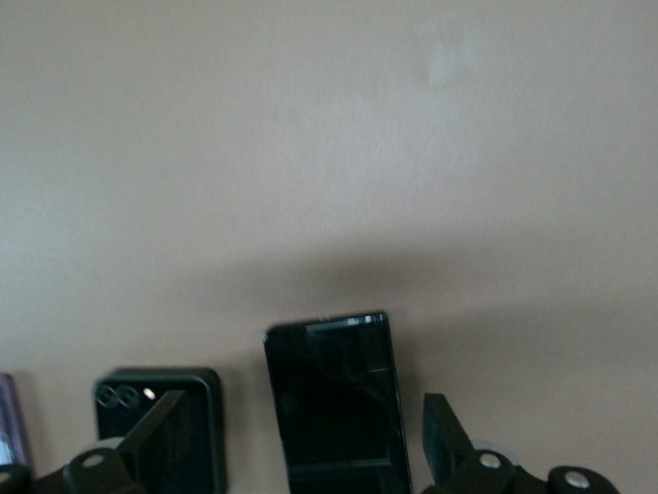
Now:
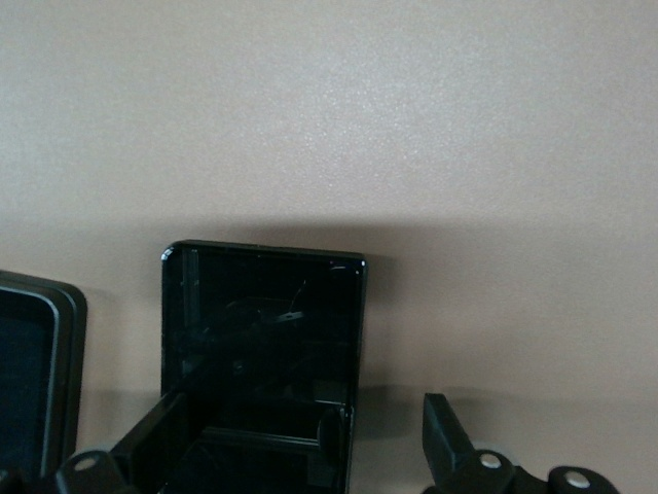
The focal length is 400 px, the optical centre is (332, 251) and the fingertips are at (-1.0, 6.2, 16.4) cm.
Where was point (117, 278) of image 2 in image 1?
[234, 356]
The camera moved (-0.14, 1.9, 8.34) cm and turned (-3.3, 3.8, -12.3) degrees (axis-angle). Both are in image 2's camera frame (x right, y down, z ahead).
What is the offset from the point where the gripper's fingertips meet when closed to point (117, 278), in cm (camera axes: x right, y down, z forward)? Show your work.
In image 1: (234, 356)
Lens distortion: small
Corrected for the turn = (234, 356) rotated by (3.3, -3.8, 12.3) degrees = (189, 308)
Disparity in x = 189 - 117 = 72 px
Pixels from centre = 189 - 332 = -143 px
Depth = (focal length * move right - pixels from centre * move ahead) / disparity = (400 * (-0.14) - (-143) * 8.34) / 72 = (-56 - (-1192.62)) / 72 = 1136.62 / 72 = 15.8 cm
Right of the camera = (x - centre x) * depth / focal length = (117 - 332) * 15.8 / 400 = -8.5 cm
Down from the camera = (y - centre y) * depth / focal length = (278 - 251) * 15.8 / 400 = 1.1 cm
From the fingertips = (right, down, depth) - fingertips = (-8.5, 1.1, 15.8) - (-1.0, 6.2, 16.4) = (-7.5, -5.1, -0.6) cm
Between the fingers? no
